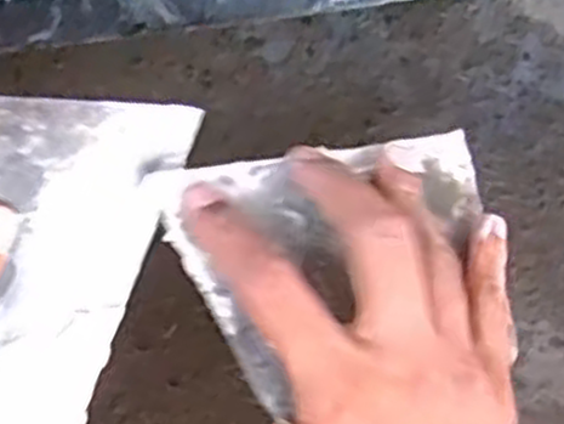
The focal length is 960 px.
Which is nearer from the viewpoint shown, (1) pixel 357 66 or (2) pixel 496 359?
(2) pixel 496 359

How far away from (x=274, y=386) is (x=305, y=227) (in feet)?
0.212

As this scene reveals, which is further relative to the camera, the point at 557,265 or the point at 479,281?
the point at 557,265

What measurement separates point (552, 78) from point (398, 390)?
89.3 centimetres

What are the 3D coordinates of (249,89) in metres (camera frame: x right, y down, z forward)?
(-0.038, -0.141, 1.102)

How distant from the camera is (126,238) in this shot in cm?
36.4

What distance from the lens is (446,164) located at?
40.8 cm

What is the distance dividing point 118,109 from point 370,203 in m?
0.095

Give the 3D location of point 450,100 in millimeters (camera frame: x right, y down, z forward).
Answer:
(193, -128, 1108)

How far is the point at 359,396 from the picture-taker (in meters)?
0.301

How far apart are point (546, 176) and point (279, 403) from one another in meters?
0.786

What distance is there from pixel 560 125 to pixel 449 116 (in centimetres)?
12.5

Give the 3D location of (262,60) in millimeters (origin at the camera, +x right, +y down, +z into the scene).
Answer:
(-22, -175, 1107)

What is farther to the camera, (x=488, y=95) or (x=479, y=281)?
(x=488, y=95)

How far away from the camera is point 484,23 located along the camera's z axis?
1146 mm

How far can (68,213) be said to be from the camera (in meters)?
0.346

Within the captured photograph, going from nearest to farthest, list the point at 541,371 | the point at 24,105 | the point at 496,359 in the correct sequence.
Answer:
the point at 24,105
the point at 496,359
the point at 541,371

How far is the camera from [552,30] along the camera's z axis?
1.155m

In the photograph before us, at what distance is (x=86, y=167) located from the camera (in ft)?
1.118

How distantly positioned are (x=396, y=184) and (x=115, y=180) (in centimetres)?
10.7

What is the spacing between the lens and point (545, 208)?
1.041m

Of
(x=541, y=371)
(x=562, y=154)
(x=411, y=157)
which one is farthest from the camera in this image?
(x=562, y=154)

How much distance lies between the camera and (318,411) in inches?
12.08
